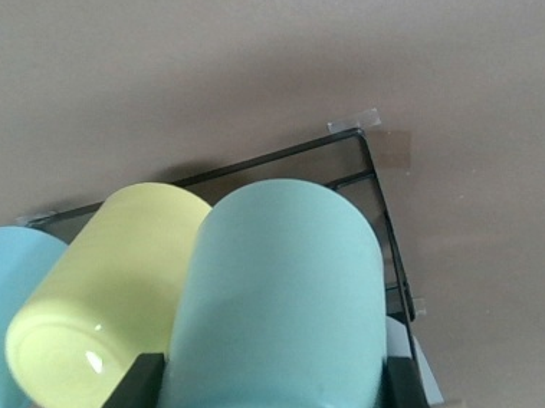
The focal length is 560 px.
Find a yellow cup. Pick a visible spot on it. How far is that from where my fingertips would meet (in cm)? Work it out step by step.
Where the fingertips would meet: pixel (279, 382), depth ≈ 16.4 cm
Yellow cup: pixel (102, 308), depth ≈ 19.7 cm
Forward = object depth - fingertip depth = 19.7 - 16.4 = 3.3 cm
Right of the fingertips ≈ -6.5 cm
Down from the fingertips ≈ -1.4 cm
Straight-line distance = sqrt(forward^2 + right^2 + down^2) = sqrt(3.3^2 + (-6.5)^2 + (-1.4)^2) = 7.4 cm
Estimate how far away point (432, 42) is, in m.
0.312
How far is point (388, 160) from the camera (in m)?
0.335
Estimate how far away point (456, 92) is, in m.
0.321
